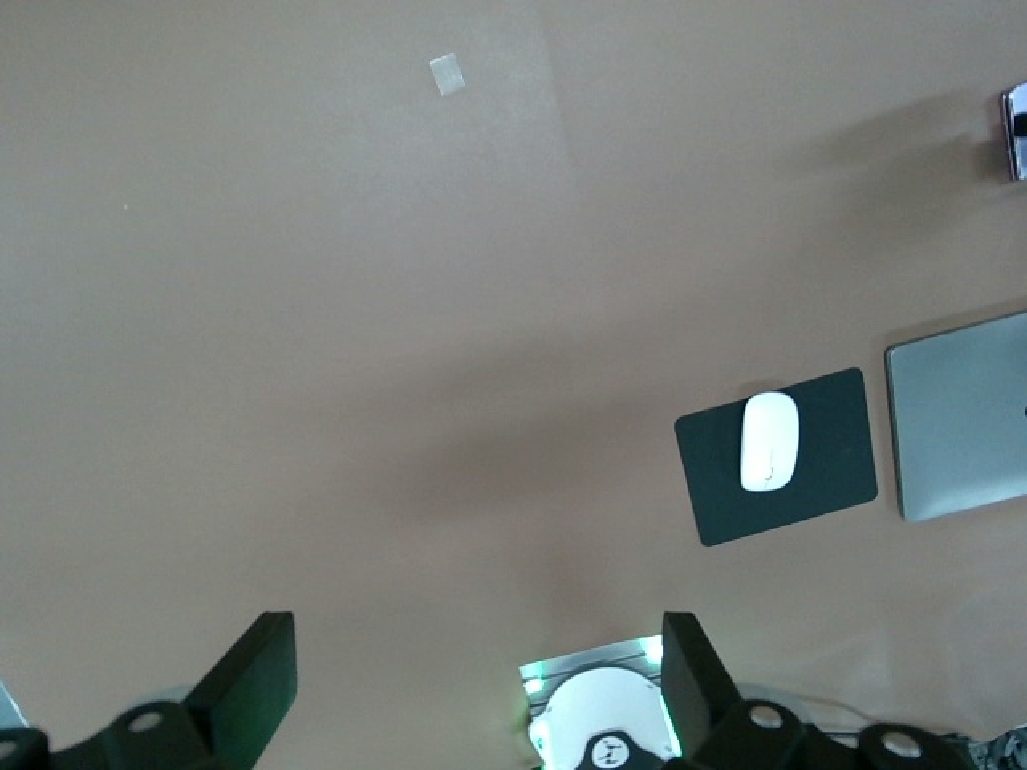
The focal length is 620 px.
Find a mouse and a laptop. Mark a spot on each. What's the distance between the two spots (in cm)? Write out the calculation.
Mouse: pixel (769, 441), depth ≈ 65.7 cm
Laptop: pixel (965, 417), depth ≈ 67.1 cm
Offset across the image ≈ 22.2 cm
Depth offset = 67.1 - 65.7 = 1.4 cm
Total distance = √(offset across the image² + depth offset²) = √(22.2² + 1.4²) = 22.2 cm
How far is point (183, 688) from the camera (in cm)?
73.7
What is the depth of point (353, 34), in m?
0.544
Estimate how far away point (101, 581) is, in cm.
69.1
